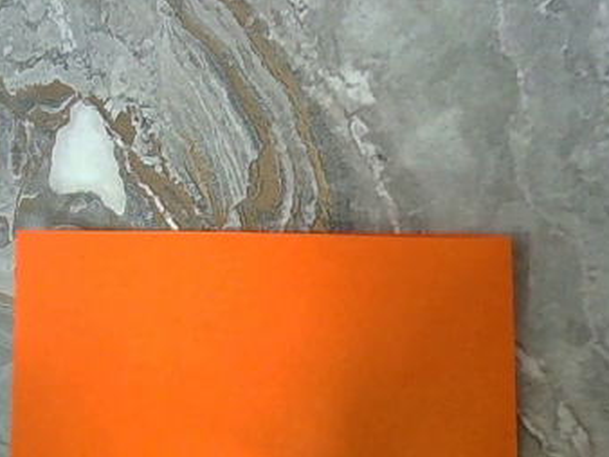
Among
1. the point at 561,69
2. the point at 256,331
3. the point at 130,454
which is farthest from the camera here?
the point at 130,454

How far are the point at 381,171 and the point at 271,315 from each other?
2.7cm

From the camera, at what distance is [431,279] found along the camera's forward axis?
0.088 meters

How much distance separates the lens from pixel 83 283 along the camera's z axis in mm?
128

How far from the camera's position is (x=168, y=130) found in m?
0.116

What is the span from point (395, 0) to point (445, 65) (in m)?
0.011

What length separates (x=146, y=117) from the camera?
0.119 meters

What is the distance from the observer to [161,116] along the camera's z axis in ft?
0.382

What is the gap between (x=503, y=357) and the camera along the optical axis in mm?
83

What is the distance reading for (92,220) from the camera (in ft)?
0.424

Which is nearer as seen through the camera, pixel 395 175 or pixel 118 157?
pixel 395 175

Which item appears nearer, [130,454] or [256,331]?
[256,331]

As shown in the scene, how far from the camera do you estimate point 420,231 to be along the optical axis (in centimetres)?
9.0

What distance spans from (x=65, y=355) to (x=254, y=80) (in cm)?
6.5

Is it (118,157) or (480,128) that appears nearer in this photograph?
(480,128)

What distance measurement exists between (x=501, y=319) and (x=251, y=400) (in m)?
0.043

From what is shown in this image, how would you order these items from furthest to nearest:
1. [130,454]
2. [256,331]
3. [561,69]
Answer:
[130,454]
[256,331]
[561,69]

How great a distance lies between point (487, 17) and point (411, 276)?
3.2 cm

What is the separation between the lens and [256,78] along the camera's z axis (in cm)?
10.4

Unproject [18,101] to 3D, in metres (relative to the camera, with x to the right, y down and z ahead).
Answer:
(-0.054, -0.024, 0.139)

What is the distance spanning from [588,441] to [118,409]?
8.2 cm

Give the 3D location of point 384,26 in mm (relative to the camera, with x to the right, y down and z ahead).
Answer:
(10, -25, 91)

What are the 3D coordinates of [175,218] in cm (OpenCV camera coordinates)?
(-2.1, -0.1, 11.7)
